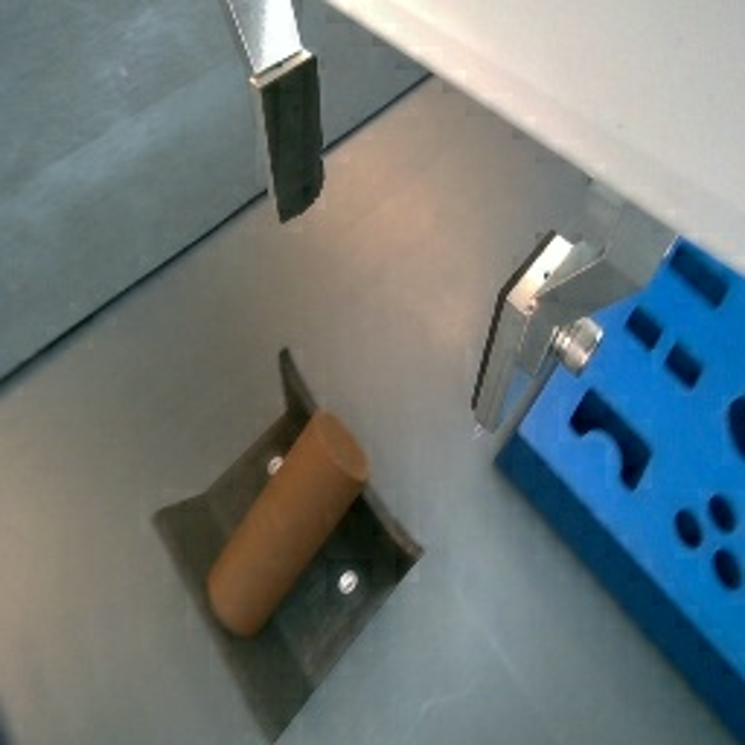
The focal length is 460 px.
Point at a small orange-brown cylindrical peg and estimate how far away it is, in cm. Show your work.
Pixel: (324, 472)
Endpoints: (253, 503), (318, 547)
Size in the image = sqrt((318 - 253)^2 + (547 - 503)^2) = 78 px
Real size: about 4.1 cm
Depth = focal length * real size / size in the image = 460 * 4.1 / 78 = 24.2 cm
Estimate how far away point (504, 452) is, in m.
0.320
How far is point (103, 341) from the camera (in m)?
0.345
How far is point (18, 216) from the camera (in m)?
0.315
